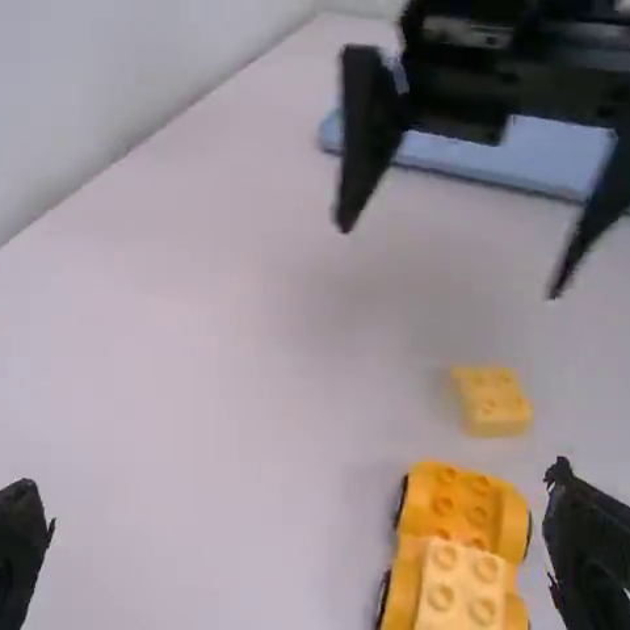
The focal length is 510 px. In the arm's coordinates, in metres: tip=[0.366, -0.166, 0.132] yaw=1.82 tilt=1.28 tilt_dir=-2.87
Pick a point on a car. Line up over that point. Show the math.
Car: at (465, 505)
Going straight down, the gripper lands: below the image
Offset right in the image ≈ 0.072 m
Offset up in the image ≈ 0.072 m
Image right, in the arm's axes = (cos(yaw), sin(yaw)) = (cos(1.82), sin(1.82)) = (-0.247, 0.969)
Image up, in the arm's axes = (-sin(yaw), cos(yaw)) = (-0.969, -0.247)
Move = offset right × image right + offset up × image up = 0.072 × (-0.247, 0.969) + 0.072 × (-0.969, -0.247) = (-0.088, 0.052) m
Goal = tip + move = (0.366, -0.166) + (-0.088, 0.052) = (0.278, -0.114) m
Length of the move = √((-0.088)² + 0.052²) = 0.102 m
Lined up to begin with (within 0.02 m)? 0.102 ≥ 0.02, so no
